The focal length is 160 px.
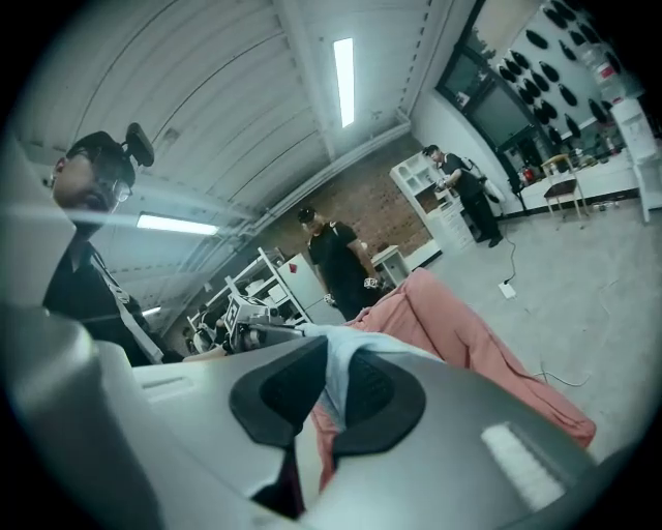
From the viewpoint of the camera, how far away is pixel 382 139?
2.518 m

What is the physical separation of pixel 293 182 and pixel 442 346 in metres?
3.373

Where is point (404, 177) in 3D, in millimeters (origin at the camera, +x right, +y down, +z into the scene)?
(1290, -1530, 2574)

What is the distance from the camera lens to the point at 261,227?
2.988 metres

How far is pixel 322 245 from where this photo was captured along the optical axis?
1415 millimetres

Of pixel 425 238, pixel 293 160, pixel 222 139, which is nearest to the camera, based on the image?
pixel 222 139

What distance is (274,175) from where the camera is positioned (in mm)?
2419

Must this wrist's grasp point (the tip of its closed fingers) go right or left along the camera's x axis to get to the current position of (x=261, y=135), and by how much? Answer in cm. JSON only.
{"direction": "left", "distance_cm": 93.2}

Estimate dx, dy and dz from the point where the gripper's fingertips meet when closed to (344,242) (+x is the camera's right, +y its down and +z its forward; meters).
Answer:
(0.087, -0.198, 1.228)

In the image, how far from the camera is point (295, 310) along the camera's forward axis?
9.167 feet

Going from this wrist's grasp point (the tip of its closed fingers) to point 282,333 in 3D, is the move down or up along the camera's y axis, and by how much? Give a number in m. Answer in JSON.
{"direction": "down", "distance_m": 0.045}

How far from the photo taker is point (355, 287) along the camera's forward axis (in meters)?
1.355

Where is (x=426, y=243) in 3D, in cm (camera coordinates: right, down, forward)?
(182.0, -31.5, 285.7)

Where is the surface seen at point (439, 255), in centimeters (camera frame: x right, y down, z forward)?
(208.1, -8.7, 280.6)

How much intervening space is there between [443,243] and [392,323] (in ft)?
8.978

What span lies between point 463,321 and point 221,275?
4483 millimetres

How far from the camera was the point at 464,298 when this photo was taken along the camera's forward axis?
1362 millimetres

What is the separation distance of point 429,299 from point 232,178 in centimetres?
265.7

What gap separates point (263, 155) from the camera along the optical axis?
1.880 metres

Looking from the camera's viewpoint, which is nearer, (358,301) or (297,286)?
(358,301)

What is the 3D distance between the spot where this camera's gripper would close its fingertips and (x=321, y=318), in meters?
2.674

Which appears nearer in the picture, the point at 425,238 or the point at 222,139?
the point at 222,139

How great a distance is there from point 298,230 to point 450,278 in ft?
9.253

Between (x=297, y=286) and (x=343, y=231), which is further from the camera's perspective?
(x=297, y=286)

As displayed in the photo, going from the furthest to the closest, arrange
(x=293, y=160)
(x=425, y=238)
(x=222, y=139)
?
(x=425, y=238) > (x=293, y=160) > (x=222, y=139)

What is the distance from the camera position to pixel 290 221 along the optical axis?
10.323 ft

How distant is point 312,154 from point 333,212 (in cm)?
116.7
